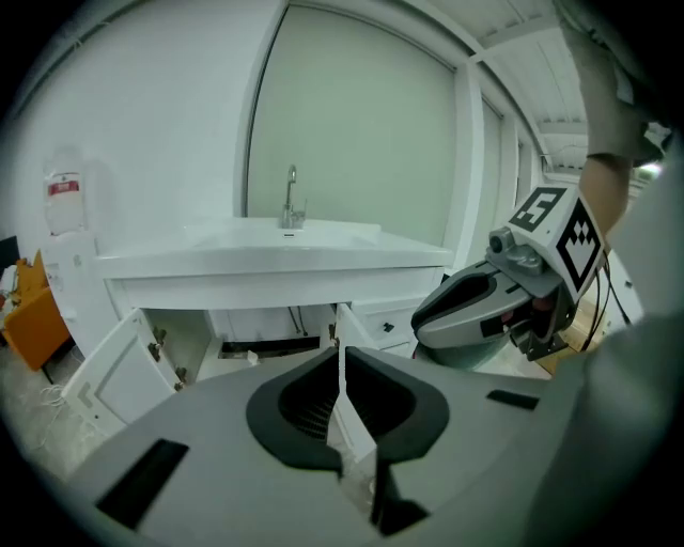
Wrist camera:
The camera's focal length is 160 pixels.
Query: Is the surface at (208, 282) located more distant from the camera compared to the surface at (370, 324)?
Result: no
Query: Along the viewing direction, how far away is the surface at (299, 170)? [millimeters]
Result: The surface at (299, 170) sits about 814 mm away.
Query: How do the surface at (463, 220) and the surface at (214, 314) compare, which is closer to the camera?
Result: The surface at (214, 314), I think.
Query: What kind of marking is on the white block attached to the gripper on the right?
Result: It has black-and-white square marker patterns on its faces.
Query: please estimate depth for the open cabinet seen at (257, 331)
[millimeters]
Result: The depth is 950 mm.
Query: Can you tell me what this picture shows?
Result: A fisheye view shows two hand-held style grippers in front of a white sink cabinet with its doors open, with a mirror-like panel behind the faucet and an orange seat off to the left.
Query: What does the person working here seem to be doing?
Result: Opening or closing cabinet doors
